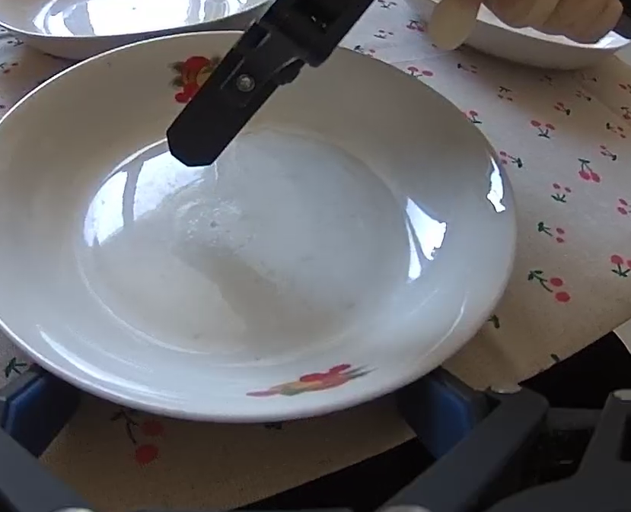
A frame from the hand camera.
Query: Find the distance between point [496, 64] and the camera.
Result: 31.8 cm
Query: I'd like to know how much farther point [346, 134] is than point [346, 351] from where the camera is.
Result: 6.0 cm
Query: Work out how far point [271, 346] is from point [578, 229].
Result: 14.7 cm
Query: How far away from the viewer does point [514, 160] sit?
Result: 25.2 cm
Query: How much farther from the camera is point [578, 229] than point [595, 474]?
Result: 15.5 cm
